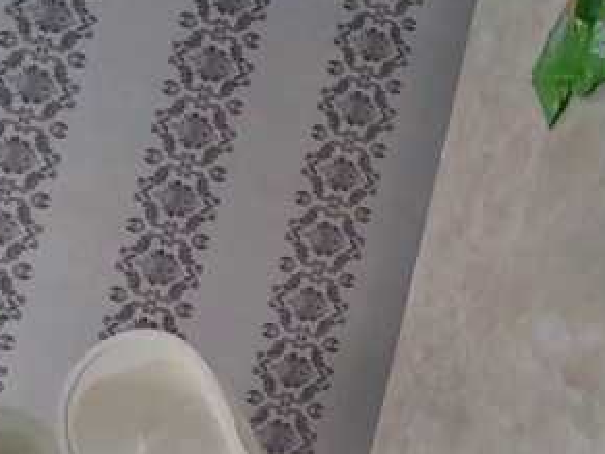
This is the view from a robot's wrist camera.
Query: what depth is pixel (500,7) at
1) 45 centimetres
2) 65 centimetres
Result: 2
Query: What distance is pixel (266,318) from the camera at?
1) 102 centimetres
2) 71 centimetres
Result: 2
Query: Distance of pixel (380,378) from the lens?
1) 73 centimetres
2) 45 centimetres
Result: 1
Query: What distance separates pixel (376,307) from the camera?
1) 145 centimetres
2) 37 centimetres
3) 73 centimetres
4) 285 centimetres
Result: 3
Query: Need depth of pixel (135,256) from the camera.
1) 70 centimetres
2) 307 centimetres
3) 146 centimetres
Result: 1
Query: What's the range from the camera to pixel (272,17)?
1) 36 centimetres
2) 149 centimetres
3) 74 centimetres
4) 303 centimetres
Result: 3
